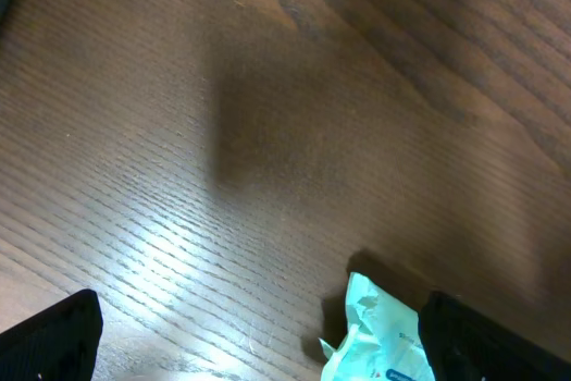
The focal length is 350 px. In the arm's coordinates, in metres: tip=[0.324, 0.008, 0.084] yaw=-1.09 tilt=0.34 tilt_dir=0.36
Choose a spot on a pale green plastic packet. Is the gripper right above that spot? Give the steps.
Pale green plastic packet: pixel (380, 353)
Where the gripper would land: (248, 227)
Gap right in the picture ~ 0.067 m
Gap up in the picture ~ -0.061 m
Picture right, in the arm's axes = (cos(yaw), sin(yaw)) = (cos(-1.09), sin(-1.09)) = (0.462, -0.887)
Picture up, in the arm's axes = (-sin(yaw), cos(yaw)) = (0.887, 0.462)
Move = gap right * picture right + gap up * picture up = 0.067 * (0.462, -0.887) + (-0.061) * (0.887, 0.462) = (-0.023, -0.088) m
Goal = tip + move = (0.324, 0.008) + (-0.023, -0.088) = (0.301, -0.080) m
Length of the move = sqrt((-0.023)**2 + (-0.088)**2) = 0.091 m
Lined up (within 0.02 m)? 0.091 >= 0.02, so no
